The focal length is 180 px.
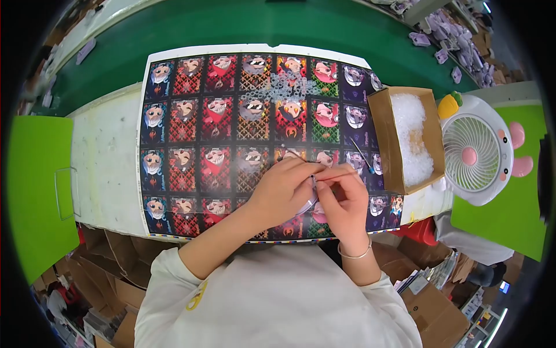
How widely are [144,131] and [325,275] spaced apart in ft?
1.350

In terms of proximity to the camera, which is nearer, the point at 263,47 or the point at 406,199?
the point at 263,47

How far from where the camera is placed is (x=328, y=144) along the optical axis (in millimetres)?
317

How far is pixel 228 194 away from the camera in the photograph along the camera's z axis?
30.8 cm

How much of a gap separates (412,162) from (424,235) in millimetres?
726

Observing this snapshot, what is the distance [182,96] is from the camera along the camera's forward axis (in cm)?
27.3

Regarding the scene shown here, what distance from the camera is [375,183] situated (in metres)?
0.338

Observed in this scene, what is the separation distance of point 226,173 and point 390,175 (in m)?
0.317

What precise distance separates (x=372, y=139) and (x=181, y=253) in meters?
0.428

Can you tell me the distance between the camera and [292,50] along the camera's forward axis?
0.283 meters

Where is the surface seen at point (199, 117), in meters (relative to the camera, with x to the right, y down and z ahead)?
(-0.146, -0.109, 0.285)

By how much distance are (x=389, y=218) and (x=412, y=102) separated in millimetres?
269

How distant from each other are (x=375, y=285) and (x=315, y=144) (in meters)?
0.309

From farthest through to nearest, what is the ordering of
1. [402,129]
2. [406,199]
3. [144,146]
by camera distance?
[406,199], [402,129], [144,146]

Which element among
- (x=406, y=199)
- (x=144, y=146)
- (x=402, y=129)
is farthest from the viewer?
(x=406, y=199)

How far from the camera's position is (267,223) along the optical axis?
255 millimetres

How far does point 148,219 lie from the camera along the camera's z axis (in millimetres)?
290

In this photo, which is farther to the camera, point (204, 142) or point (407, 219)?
point (407, 219)

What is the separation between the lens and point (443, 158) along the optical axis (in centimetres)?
28.2

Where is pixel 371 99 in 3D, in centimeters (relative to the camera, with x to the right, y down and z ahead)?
(18.5, -16.0, 30.1)

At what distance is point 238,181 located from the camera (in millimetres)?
309

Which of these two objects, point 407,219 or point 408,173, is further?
point 407,219

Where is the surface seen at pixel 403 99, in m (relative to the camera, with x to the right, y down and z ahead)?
(0.257, -0.164, 0.277)
